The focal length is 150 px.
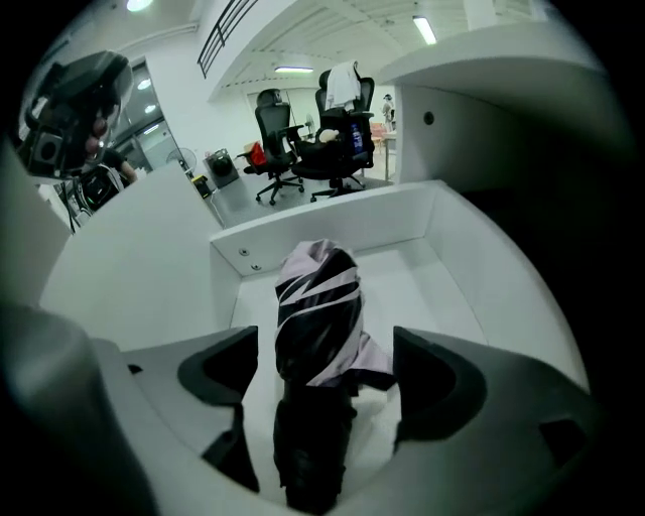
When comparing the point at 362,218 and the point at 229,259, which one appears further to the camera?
the point at 229,259

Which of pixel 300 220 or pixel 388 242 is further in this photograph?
pixel 388 242

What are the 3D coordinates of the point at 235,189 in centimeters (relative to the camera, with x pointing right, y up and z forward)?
(-157.7, 118.3, 240.1)

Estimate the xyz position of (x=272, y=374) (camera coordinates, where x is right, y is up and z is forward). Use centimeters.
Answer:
(-5.1, -12.0, 12.6)

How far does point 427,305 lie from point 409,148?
0.572 ft

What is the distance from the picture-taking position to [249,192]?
2.089m

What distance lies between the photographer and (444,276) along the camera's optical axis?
0.153 m

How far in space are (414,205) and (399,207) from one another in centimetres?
2.1

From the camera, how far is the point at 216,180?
2744 millimetres

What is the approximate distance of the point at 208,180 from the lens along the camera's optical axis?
2.692 meters

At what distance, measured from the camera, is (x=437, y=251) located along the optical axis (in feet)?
0.563

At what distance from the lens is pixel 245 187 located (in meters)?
2.314

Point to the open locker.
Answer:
(474, 273)

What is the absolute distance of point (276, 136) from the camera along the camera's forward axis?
118.3cm

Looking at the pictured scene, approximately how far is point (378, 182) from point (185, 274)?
1861mm

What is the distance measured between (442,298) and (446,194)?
11.7 cm

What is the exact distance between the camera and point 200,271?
144 mm

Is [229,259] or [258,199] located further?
[258,199]

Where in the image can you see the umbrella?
[317, 303]
